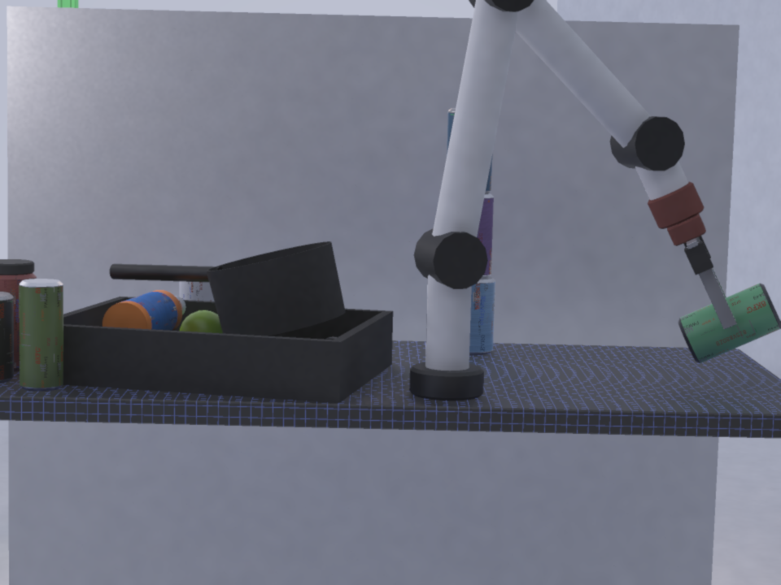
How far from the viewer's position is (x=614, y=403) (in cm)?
204.3

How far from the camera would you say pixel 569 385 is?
216.0 centimetres

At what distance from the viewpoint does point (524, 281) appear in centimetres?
266.7

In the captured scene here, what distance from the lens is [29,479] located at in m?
2.702

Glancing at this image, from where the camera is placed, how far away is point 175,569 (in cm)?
272.2

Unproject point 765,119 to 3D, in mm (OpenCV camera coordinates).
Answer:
(1438, -662, 6325)

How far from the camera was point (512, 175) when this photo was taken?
264.6cm

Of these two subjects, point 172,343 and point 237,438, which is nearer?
point 172,343

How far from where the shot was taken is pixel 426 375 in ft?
6.668

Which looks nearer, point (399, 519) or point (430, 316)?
point (430, 316)

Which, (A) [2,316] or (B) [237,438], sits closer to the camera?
(A) [2,316]

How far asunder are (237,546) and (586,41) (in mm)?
996

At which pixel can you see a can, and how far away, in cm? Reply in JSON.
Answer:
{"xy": [41, 335], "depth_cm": 201.4}

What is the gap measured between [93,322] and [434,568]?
0.796 meters

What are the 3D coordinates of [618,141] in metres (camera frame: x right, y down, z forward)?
(0.296, -0.196, 2.142)

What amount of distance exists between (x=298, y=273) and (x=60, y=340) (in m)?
0.312

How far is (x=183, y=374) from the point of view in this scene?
2.037m

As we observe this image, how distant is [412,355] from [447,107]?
1.537 ft
